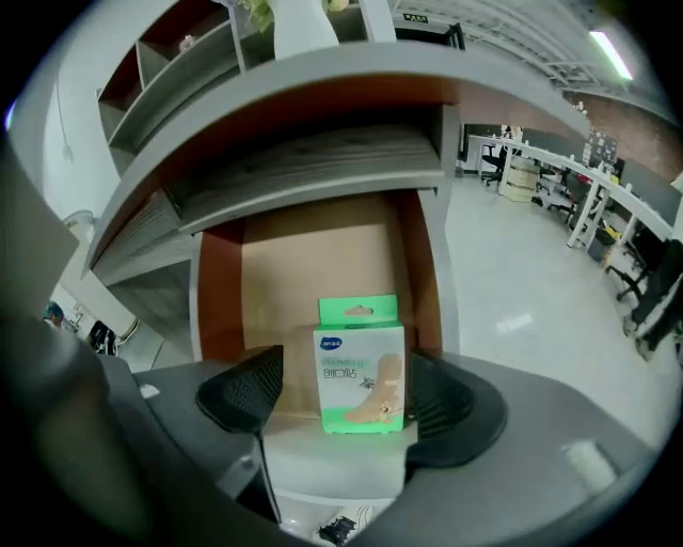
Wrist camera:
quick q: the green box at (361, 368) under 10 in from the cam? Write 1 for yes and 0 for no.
1
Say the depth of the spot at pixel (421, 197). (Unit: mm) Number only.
93
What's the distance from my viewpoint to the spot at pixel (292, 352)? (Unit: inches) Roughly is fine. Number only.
5
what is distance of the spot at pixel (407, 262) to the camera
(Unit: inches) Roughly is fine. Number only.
6
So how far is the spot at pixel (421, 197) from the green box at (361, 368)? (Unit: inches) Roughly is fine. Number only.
5
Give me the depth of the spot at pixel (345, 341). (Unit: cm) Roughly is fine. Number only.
12
